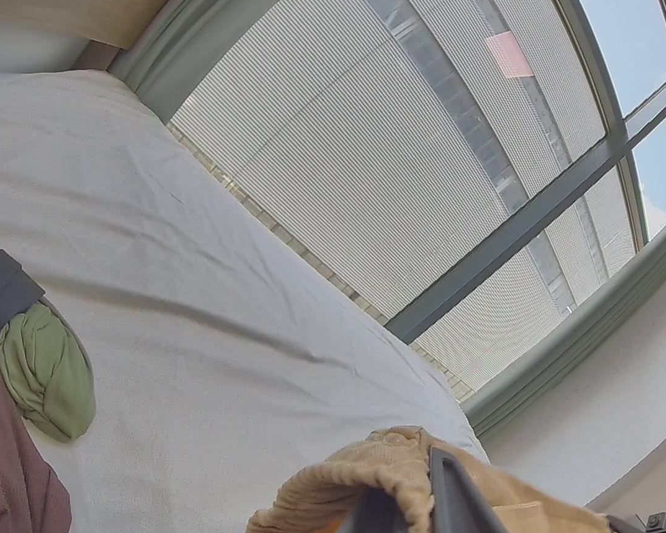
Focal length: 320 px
Query: how far past pixel (228, 273) is pixel (489, 362), depth-wise
(in cm)
Result: 97.1
Query: How far away from the viewer does pixel (421, 402) sit? (in cm)
Result: 103.7
Query: In terms of depth, which comes first from the camera: pixel (607, 192) or pixel (495, 30)?
Result: pixel (495, 30)
Query: For this image, determine the depth of pixel (249, 158). (in cm)
Result: 117.7
Query: Give me the depth of pixel (318, 185). (in cm)
Result: 125.9
Query: Based on this photo, what's the distance between pixel (495, 30) and pixel (607, 192)? (in cm)
Result: 110.8
